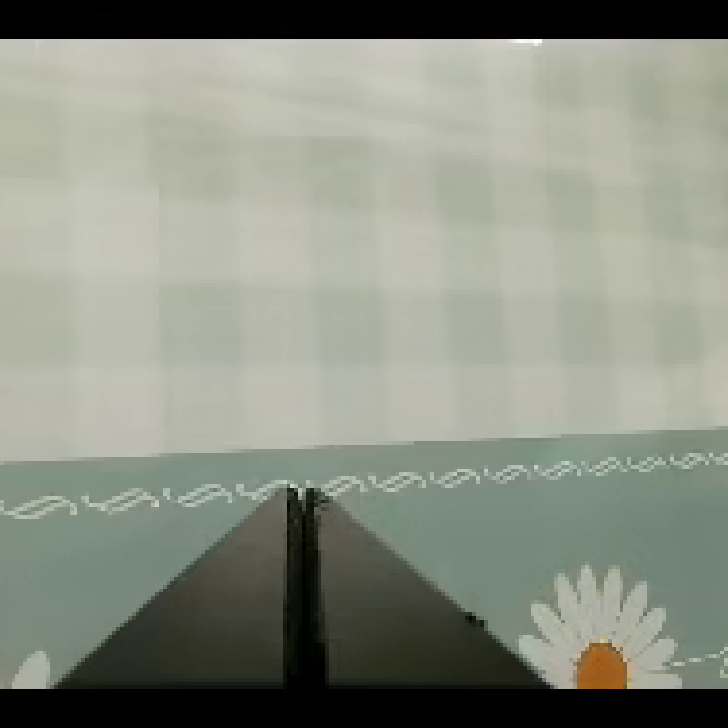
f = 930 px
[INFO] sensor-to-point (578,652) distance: 48.6cm
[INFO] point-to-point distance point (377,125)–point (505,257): 9.8cm
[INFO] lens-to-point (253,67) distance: 44.5cm
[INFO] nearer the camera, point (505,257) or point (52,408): point (52,408)
